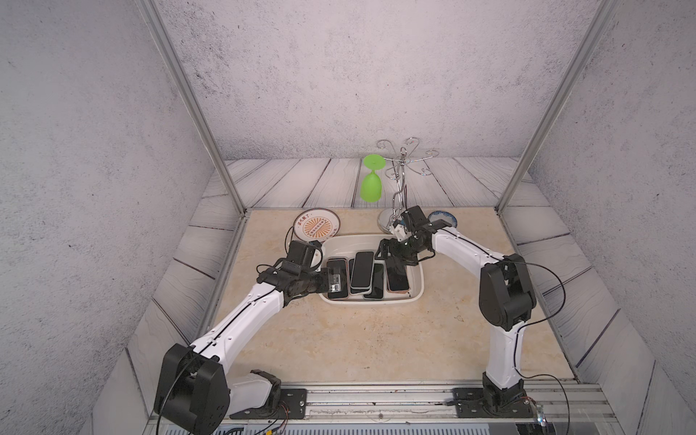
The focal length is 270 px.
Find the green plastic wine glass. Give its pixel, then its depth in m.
(371, 191), 0.997 m
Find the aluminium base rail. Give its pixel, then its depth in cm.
(402, 403), 76.1 cm
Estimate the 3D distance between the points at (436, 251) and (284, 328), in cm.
55.0
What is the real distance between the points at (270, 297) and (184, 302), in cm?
50.3
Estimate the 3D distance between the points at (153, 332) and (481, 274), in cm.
82.6
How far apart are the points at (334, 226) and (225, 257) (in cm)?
46.8
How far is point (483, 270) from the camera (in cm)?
54.1
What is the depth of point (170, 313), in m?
0.798
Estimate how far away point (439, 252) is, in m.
0.687
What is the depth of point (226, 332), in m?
0.461
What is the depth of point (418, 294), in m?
0.882
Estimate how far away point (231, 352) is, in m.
0.450
